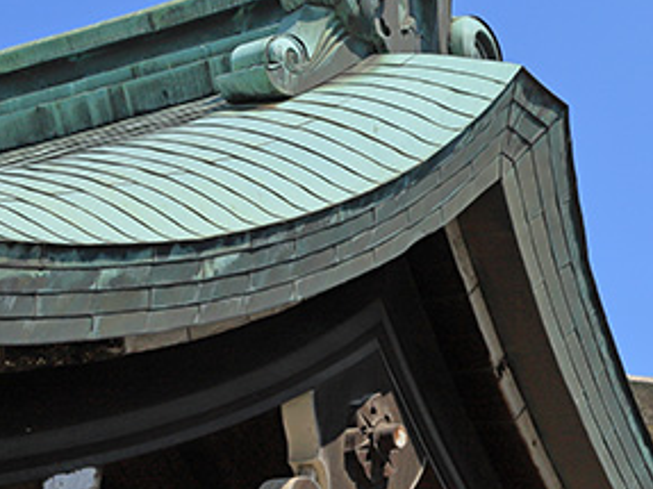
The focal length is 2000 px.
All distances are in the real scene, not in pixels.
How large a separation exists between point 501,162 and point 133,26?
8.39 ft

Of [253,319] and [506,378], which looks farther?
[506,378]

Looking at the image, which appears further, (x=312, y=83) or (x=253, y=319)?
(x=312, y=83)

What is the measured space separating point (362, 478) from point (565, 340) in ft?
2.60

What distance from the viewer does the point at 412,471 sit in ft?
17.4

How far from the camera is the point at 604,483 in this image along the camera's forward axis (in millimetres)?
5717

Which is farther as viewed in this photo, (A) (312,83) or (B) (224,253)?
(A) (312,83)

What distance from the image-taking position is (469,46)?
6.80 meters

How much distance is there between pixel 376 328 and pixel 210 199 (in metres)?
0.65

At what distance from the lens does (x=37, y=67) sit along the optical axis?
776 centimetres

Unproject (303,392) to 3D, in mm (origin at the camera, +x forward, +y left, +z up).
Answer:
(4989, 55, -366)

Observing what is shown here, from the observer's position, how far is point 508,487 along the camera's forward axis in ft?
19.1

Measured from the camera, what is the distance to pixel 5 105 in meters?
7.81

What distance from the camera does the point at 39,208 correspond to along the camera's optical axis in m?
4.69

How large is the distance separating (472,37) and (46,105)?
1.69 m

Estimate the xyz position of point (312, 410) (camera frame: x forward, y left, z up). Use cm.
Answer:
(501, 3, -41)

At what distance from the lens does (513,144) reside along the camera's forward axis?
212 inches

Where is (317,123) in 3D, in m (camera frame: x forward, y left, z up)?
(5.60, 0.03, 0.34)

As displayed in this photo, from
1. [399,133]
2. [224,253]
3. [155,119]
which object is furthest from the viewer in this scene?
[155,119]

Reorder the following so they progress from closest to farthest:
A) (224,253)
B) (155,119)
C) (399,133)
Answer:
(224,253), (399,133), (155,119)

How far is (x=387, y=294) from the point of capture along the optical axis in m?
5.34

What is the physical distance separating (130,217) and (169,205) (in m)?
0.13

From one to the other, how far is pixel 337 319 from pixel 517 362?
2.24ft
